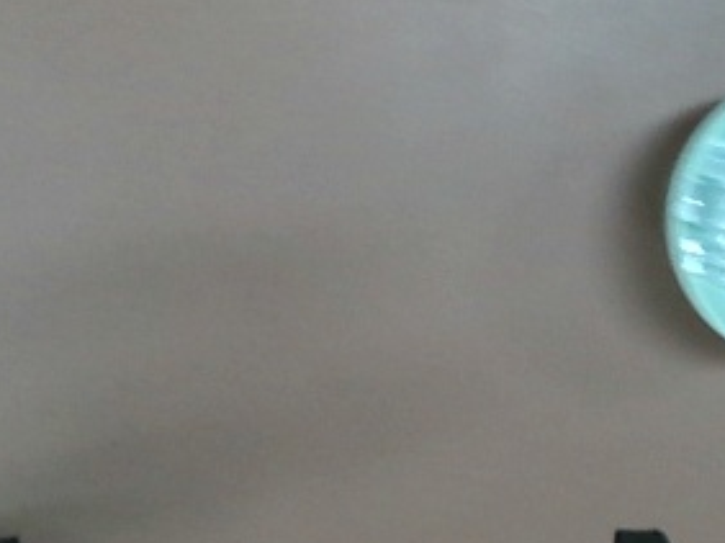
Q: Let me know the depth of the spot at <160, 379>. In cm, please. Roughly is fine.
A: 51 cm
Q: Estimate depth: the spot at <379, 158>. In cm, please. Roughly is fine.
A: 49 cm
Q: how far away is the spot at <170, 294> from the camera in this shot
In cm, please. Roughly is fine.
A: 50 cm
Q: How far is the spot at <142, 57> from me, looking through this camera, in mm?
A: 481 mm
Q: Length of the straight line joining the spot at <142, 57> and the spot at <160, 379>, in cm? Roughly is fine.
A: 16 cm
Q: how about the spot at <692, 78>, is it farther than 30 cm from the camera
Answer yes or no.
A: Yes
